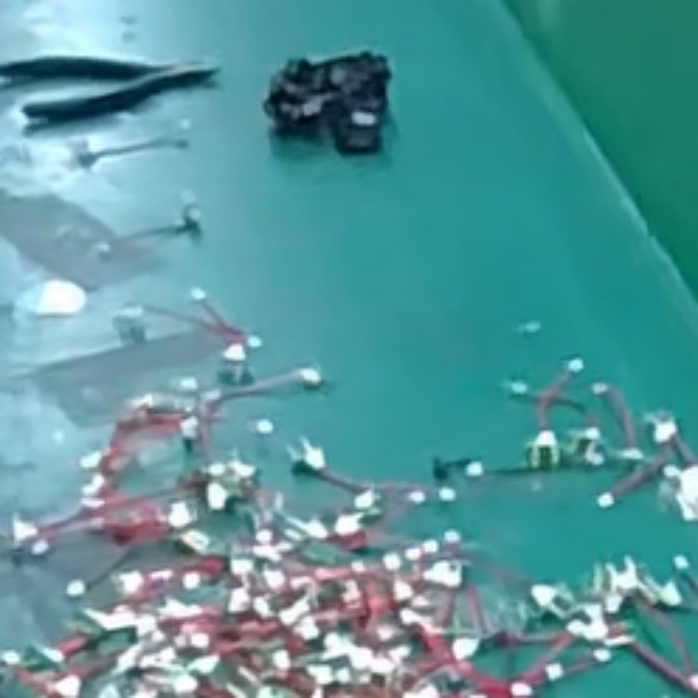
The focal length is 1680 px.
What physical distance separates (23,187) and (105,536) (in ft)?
0.942

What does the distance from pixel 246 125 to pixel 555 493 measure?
33.1cm

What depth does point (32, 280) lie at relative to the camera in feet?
2.455

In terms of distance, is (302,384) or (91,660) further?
(302,384)

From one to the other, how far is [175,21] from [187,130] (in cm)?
14.5

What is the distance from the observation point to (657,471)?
2.147 ft

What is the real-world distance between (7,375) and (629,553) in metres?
0.261

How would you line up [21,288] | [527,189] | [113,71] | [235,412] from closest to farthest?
[235,412] < [21,288] < [527,189] < [113,71]

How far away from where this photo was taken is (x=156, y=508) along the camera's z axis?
60.5cm

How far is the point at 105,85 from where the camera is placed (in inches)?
35.87

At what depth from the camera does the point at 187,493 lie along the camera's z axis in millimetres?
613

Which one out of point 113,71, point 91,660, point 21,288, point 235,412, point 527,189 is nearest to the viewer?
point 91,660

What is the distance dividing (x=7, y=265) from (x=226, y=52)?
0.257 metres

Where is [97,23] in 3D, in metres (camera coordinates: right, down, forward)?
(-0.145, -0.186, 0.981)

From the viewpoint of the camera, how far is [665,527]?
0.627 meters

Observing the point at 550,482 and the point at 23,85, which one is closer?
the point at 550,482

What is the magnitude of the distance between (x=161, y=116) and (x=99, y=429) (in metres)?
0.288

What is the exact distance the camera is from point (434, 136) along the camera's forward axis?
2.953 feet

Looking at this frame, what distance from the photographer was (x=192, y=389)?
676 mm

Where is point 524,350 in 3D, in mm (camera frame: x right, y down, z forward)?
(74, 1, 716)

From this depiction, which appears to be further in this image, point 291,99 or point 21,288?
point 291,99

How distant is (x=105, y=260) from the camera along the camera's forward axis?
76.3 cm

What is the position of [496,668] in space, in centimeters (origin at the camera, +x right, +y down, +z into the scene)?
(4.9, 10.6, 55.4)
